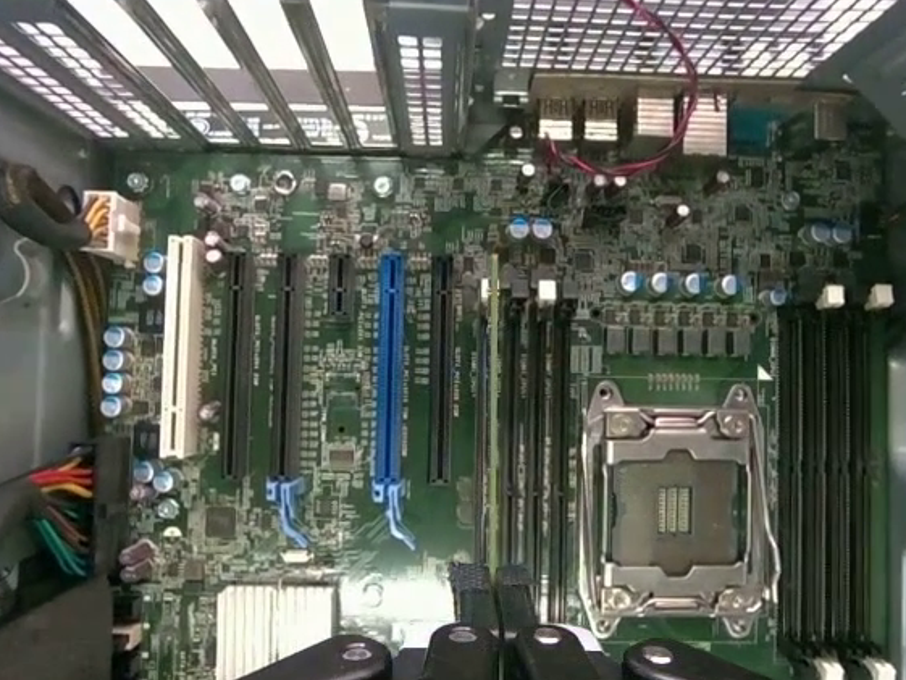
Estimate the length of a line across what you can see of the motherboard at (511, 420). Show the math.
Physical span ≈ 31.8 cm
Edges: (110, 417), (882, 424)
Apparent span = sqrt((882 - 110)^2 + (424 - 417)^2) = 772 px
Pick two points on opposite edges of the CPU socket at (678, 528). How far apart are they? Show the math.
Physical span ≈ 8.4 cm
Edges: (678, 407), (678, 616)
Apparent span = 616 - 407 = 209 px
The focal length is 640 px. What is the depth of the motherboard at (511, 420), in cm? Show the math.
Distance = focal length * physical span / apparent span = 640 * 31.8 / 772 = 26.4 cm
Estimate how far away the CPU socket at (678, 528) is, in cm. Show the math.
Distance = focal length * physical span / apparent span = 640 * 8.4 / 209 = 25.7 cm
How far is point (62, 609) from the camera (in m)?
0.201
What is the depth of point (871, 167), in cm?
27.0
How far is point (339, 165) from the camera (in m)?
0.263
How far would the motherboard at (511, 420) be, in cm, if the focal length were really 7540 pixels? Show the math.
Distance = focal length * physical span / apparent span = 7540 * 31.8 / 772 = 310.6 cm
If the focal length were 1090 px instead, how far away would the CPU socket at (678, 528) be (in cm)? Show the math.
Distance = focal length * physical span / apparent span = 1090 * 8.4 / 209 = 43.8 cm
